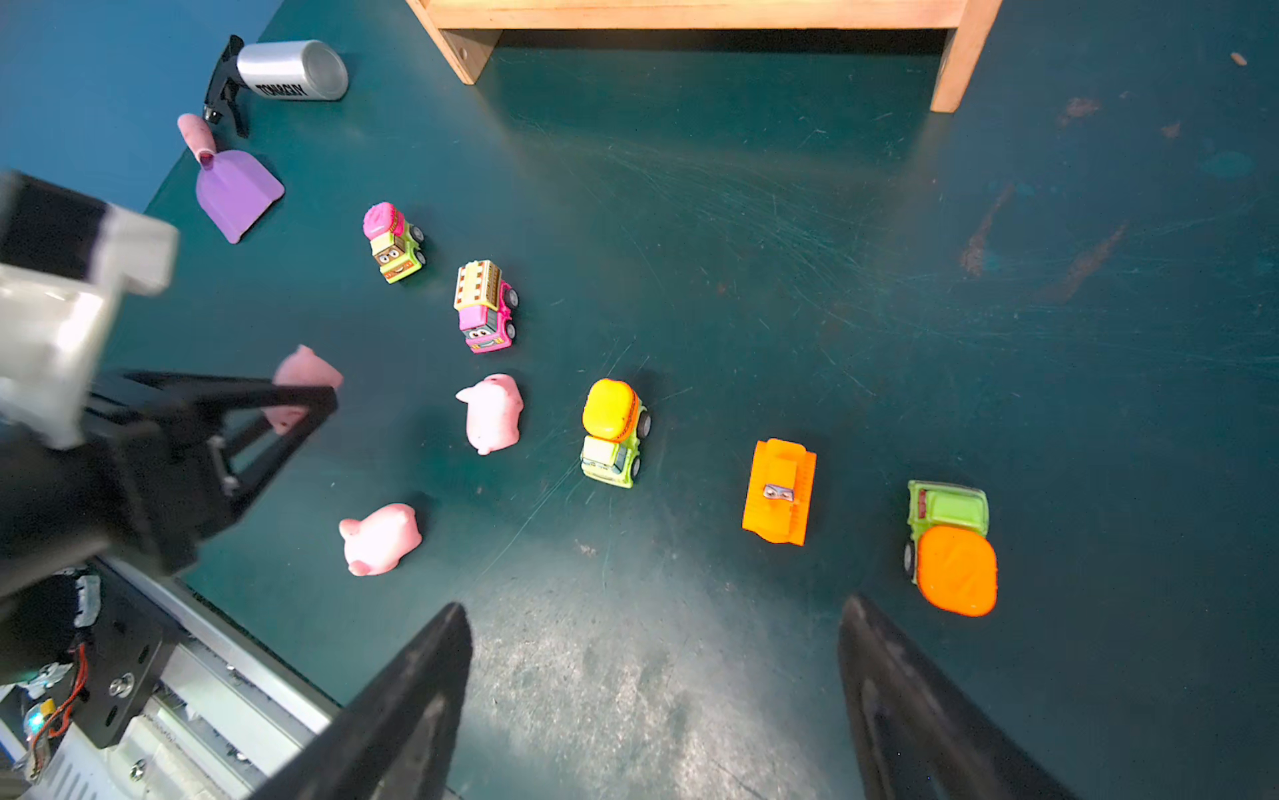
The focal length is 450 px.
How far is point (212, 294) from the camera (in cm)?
41.7
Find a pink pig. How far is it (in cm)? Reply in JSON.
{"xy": [384, 537], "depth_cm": 26.1}
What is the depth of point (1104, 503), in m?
0.196
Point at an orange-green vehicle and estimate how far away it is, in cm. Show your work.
Location: (615, 415)
Opposite edges: (600, 480), (626, 383)
Apparent span = √((626 - 600)² + (480 - 383)²) = 100 px
Real span ≈ 5.2 cm
Distance from the camera = focal length · real span / apparent span = 450 · 5.2 / 100 = 23.4 cm
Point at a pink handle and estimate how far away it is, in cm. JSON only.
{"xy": [197, 137], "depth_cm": 47.2}
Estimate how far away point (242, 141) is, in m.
0.489
